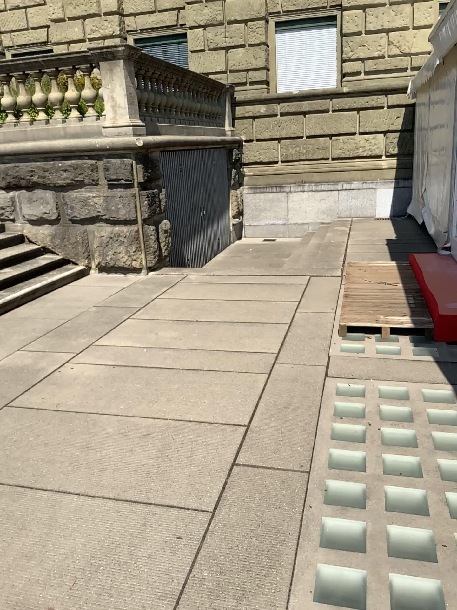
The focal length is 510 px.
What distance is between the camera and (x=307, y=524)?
85.9 inches

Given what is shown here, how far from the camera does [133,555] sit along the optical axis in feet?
6.73

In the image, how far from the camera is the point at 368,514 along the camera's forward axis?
220 centimetres

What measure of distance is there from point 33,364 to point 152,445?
1.80 metres

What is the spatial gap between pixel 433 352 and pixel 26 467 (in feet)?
9.81

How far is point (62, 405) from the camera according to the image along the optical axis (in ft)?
11.0

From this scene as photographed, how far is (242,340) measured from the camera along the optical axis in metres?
4.31

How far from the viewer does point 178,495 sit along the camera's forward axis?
2.38m

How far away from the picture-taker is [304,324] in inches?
183

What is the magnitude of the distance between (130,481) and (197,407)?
78cm

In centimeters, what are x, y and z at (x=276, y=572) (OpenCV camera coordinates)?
(19, 105, 194)

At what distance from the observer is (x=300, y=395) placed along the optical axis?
331 cm

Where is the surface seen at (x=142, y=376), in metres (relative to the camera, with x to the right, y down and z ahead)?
(-0.62, 0.57, 3.71)

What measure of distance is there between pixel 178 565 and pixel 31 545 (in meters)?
0.65

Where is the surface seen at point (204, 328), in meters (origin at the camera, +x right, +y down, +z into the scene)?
(-0.21, 0.28, 4.69)

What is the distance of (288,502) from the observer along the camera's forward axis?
91.1 inches

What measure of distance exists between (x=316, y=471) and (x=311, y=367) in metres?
1.27

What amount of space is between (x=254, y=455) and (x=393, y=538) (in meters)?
0.82
